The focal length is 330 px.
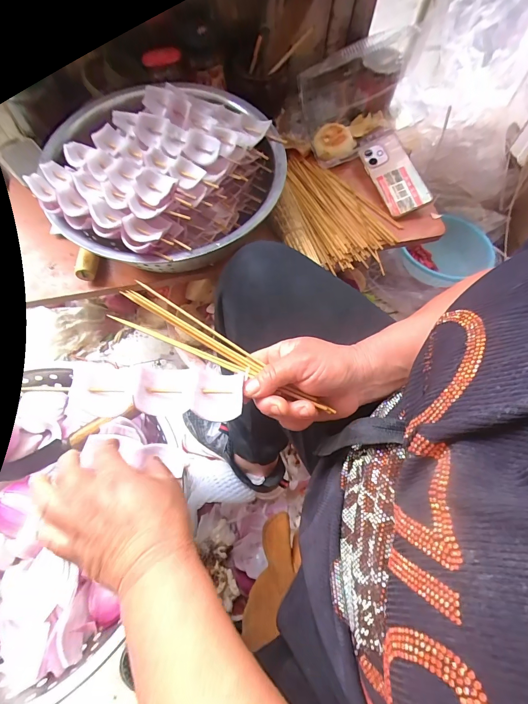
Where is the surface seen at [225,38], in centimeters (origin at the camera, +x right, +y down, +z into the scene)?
(-7.4, -59.9, 63.4)

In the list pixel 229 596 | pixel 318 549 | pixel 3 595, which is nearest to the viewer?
pixel 318 549

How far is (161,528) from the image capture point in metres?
0.24

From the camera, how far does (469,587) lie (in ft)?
0.39

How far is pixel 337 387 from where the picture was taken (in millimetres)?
286

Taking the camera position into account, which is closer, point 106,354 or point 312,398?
point 312,398

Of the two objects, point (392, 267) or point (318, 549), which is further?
point (392, 267)

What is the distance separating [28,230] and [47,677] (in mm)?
620

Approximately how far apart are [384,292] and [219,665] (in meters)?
0.87

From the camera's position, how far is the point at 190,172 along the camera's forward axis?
1.574 ft

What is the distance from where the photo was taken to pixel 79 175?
446mm

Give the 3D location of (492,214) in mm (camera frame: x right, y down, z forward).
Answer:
(603, -363, 875)

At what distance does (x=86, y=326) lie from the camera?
0.78 meters

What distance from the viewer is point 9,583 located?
1.120ft

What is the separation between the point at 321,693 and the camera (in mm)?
255

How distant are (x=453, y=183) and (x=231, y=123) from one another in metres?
0.65

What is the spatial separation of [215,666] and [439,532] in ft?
0.45

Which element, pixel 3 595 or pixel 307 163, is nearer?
pixel 3 595

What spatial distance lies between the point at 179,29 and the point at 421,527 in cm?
75.9

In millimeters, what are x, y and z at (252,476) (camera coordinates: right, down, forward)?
(-22, 232, 619)

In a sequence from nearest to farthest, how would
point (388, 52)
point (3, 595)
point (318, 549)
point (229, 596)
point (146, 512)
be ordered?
point (146, 512) < point (318, 549) < point (3, 595) < point (229, 596) < point (388, 52)

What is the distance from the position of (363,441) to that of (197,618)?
6.00 inches

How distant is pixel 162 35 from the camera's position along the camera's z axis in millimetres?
568
